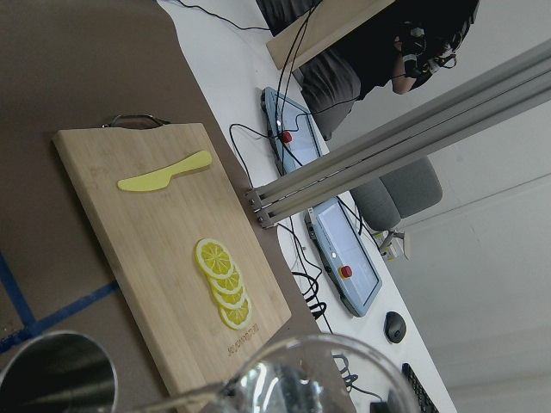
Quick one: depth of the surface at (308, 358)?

Depth: 15.4 cm.

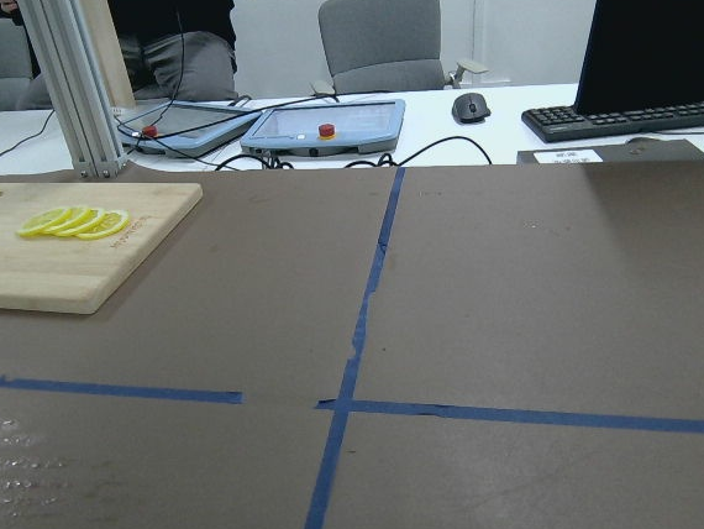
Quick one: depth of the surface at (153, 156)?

Depth: 111.9 cm.

